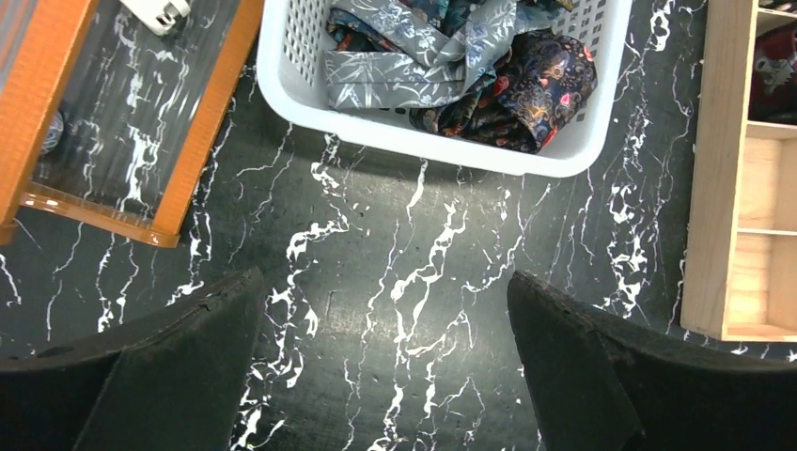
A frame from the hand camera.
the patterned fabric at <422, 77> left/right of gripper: Right
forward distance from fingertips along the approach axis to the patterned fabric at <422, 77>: 23 centimetres
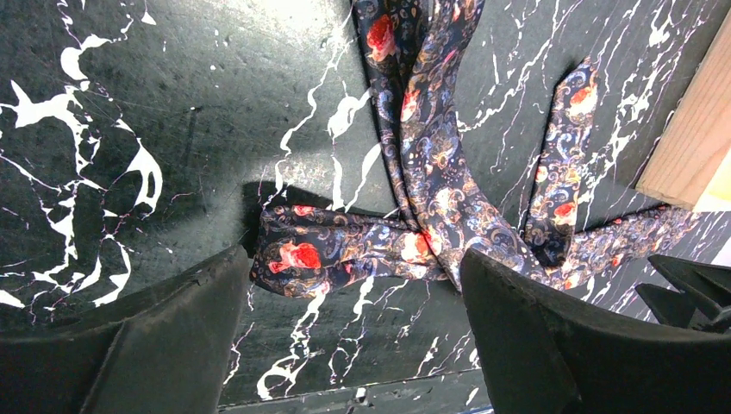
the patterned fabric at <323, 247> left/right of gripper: Left
